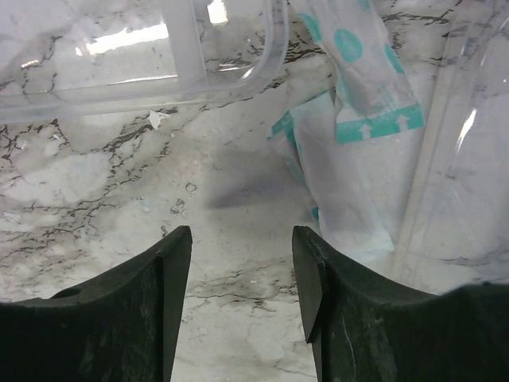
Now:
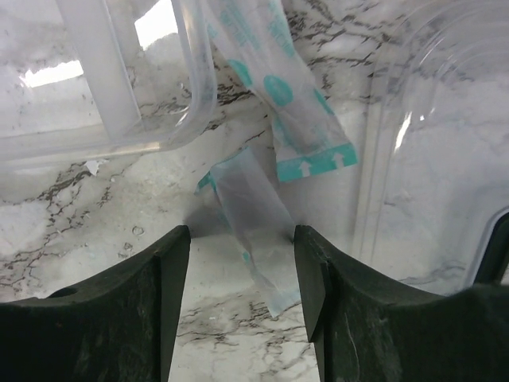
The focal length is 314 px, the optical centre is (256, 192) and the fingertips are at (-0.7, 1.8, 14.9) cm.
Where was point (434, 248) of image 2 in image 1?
[492, 228]
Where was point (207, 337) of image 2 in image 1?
[246, 300]
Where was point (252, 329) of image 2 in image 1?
[291, 296]
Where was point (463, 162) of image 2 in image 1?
out of view
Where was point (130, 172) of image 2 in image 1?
[189, 128]
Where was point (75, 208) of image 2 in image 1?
[134, 161]
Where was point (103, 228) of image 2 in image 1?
[159, 183]
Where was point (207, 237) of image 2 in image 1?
[258, 198]
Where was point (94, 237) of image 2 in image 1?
[149, 191]
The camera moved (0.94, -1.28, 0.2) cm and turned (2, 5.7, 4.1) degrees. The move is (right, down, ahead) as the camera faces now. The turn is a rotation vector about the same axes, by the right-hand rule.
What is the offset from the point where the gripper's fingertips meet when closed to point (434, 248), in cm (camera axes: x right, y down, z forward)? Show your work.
Same point in image 1: (492, 228)
Lens distortion: small
Corrected for the turn = (492, 228) rotated by (-2, -5.7, -4.1) degrees = (449, 222)
Disparity in y = 222 - 248 = -26 px
Pixels from centre = 222 - 192 = 30 px
Depth = (focal length × move down - pixels from centre × move ahead) / disparity = (314 × (-1.28) - 30 × 0.2) / (-26) = (-401.92 - 6) / (-26) = -407.92 / (-26) = 15.7 cm
Right of the camera = (x - centre x) × depth / focal length = (434 - 256) × 15.7 / 314 = 8.9 cm
Down from the camera = (y - centre y) × depth / focal length = (248 - 192) × 15.7 / 314 = 2.8 cm
Offset = (right, down, depth) - fingertips = (8.9, 2.8, 15.7) - (-0.7, 1.8, 14.9) = (9.6, 1.0, 0.8) cm
Between the fingers? no
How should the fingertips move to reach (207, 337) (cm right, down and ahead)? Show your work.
Same point in image 1: (246, 300)
Lens distortion: small
Corrected for the turn = (246, 300) rotated by (-2, -5.7, -4.1) degrees = (223, 315)
Disparity in y = 315 - 337 = -22 px
Pixels from centre = 315 - 192 = 123 px
Depth = (focal length × move down - pixels from centre × move ahead) / disparity = (314 × (-1.28) - 123 × 0.2) / (-22) = (-401.92 - 24.6) / (-22) = -426.52 / (-22) = 19.4 cm
Right of the camera = (x - centre x) × depth / focal length = (207 - 256) × 19.4 / 314 = -3.0 cm
Down from the camera = (y - centre y) × depth / focal length = (337 - 192) × 19.4 / 314 = 9.0 cm
Offset = (right, down, depth) - fingertips = (-3.0, 9.0, 19.4) - (-0.7, 1.8, 14.9) = (-2.3, 7.2, 4.5) cm
Between the fingers? no
